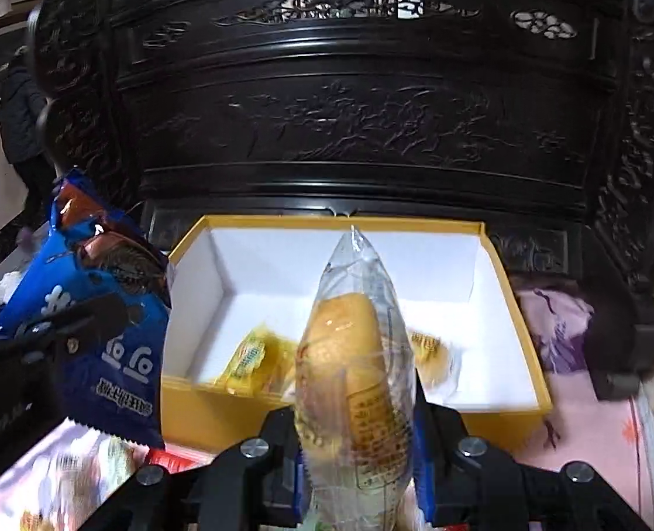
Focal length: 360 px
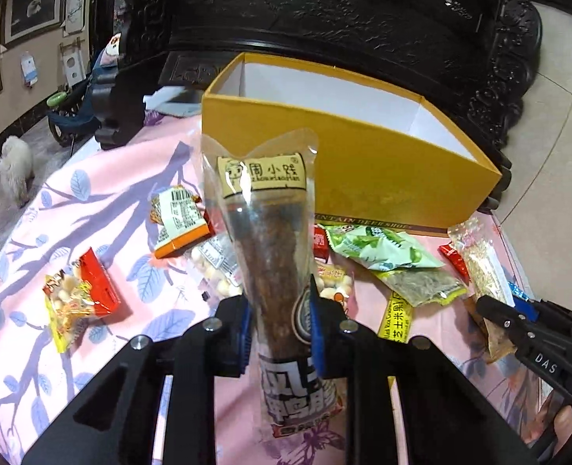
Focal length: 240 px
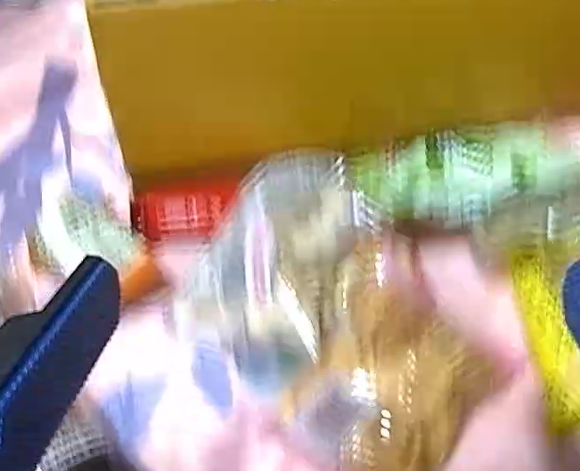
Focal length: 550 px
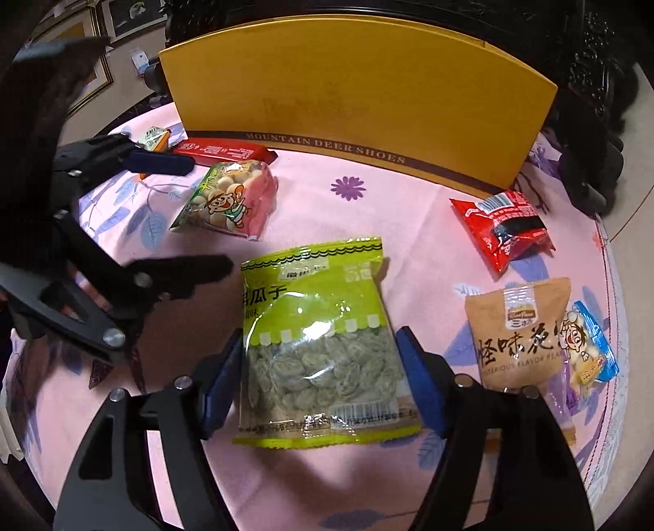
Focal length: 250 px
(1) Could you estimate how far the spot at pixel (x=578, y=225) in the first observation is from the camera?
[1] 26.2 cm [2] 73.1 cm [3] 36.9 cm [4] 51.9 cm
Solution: [3] 36.9 cm
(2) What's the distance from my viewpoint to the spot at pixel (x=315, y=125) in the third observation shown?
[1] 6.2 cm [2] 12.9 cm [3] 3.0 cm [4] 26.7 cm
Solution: [4] 26.7 cm
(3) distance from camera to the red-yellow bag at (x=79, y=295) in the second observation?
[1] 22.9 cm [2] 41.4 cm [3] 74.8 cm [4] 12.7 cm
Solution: [4] 12.7 cm
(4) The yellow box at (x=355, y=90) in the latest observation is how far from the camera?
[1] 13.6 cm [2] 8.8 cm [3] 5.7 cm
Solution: [1] 13.6 cm
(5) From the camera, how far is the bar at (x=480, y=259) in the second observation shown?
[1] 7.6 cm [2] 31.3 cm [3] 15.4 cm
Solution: [3] 15.4 cm
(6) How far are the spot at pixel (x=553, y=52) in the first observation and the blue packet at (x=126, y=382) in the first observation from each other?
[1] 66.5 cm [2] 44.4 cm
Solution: [2] 44.4 cm
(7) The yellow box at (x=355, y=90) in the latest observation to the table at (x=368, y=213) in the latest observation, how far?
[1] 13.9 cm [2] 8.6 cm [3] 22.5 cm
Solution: [2] 8.6 cm
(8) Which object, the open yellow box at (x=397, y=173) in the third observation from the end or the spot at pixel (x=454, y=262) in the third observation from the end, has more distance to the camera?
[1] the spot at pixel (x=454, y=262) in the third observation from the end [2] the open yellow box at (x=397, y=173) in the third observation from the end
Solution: [1] the spot at pixel (x=454, y=262) in the third observation from the end
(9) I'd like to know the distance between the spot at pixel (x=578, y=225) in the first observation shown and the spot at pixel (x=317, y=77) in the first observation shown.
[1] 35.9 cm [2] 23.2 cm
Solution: [1] 35.9 cm
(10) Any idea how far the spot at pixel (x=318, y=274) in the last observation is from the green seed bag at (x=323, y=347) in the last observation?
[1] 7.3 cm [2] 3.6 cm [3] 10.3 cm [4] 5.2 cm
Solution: [2] 3.6 cm
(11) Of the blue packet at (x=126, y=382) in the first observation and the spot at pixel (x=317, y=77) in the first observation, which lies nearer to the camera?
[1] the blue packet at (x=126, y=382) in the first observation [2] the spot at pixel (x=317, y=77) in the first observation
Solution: [1] the blue packet at (x=126, y=382) in the first observation
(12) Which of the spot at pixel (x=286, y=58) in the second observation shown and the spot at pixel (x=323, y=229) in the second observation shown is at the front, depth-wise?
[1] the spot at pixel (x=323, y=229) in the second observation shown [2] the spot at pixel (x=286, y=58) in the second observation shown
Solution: [1] the spot at pixel (x=323, y=229) in the second observation shown
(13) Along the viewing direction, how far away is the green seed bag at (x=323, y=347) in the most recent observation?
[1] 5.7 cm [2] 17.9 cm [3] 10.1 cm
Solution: [3] 10.1 cm
